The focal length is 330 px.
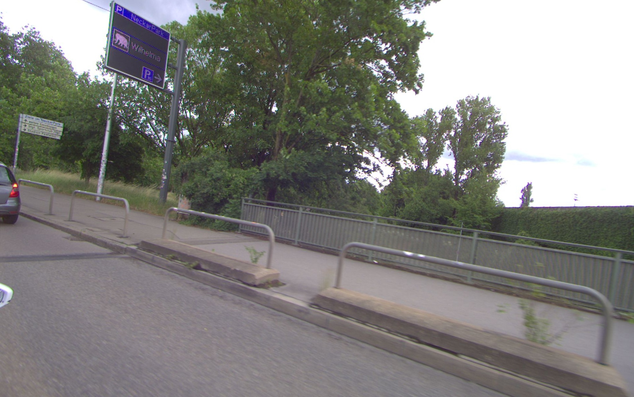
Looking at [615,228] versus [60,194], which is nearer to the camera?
[60,194]

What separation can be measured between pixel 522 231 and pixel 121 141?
3423 centimetres

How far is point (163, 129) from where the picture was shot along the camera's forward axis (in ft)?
69.2

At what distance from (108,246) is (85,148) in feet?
51.0

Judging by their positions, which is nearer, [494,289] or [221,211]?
[494,289]

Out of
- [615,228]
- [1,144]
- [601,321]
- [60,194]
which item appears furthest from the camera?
[1,144]

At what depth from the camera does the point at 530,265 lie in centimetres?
703

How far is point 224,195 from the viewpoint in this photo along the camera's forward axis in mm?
11691

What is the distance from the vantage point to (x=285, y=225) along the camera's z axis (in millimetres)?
10490

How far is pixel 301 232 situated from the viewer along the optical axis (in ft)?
33.5

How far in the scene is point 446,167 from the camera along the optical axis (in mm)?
48810

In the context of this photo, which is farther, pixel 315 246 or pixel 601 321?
pixel 315 246

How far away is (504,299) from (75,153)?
80.8ft

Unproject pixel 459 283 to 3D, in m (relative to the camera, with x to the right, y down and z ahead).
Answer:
(3.27, 1.69, 7.55)

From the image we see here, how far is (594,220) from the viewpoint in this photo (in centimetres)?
2355

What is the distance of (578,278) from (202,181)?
35.9 ft

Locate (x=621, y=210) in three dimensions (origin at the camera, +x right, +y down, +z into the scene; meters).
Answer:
(19.91, 0.21, 21.38)

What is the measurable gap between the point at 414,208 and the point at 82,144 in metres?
41.0

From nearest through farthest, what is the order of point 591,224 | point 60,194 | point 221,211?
point 221,211 < point 60,194 < point 591,224

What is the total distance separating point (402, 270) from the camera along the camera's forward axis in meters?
8.24

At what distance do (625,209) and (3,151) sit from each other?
176ft

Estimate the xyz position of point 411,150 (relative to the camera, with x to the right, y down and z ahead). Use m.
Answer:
(4.16, -2.42, 14.51)

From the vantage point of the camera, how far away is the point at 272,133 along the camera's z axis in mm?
15125
